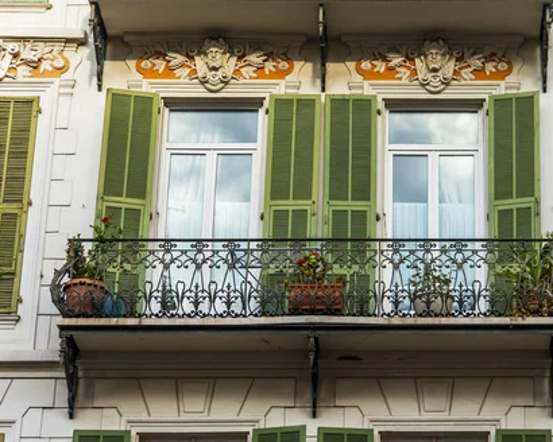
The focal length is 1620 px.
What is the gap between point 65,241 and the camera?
16.5m

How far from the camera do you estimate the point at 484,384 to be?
1565cm

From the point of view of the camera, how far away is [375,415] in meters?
15.6

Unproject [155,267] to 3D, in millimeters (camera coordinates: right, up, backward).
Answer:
(-1211, -466, -16302)

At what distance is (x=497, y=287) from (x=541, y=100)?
7.75 ft

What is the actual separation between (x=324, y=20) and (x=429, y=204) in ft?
7.28

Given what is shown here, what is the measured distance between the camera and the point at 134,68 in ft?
56.8

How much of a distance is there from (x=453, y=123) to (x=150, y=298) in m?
3.84

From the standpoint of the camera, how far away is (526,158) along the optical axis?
16.5m

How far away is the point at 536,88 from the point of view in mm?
16985

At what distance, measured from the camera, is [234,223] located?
1685 centimetres

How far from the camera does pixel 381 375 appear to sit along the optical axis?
618 inches

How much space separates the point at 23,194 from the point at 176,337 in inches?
96.1

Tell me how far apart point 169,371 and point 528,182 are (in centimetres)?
408

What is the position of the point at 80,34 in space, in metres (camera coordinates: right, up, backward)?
(-2.10, 2.00, -17.35)

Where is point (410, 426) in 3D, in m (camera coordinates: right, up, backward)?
(1.29, -1.97, -15.52)

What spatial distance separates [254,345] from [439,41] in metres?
3.97

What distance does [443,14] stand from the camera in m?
17.0
